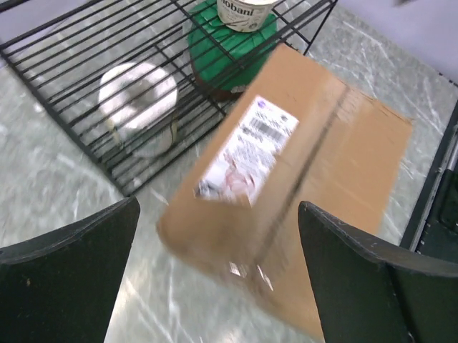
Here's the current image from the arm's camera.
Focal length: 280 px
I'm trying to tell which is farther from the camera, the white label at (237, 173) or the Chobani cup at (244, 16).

Chobani cup

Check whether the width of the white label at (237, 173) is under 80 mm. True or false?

True

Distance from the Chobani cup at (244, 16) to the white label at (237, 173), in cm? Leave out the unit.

20.8

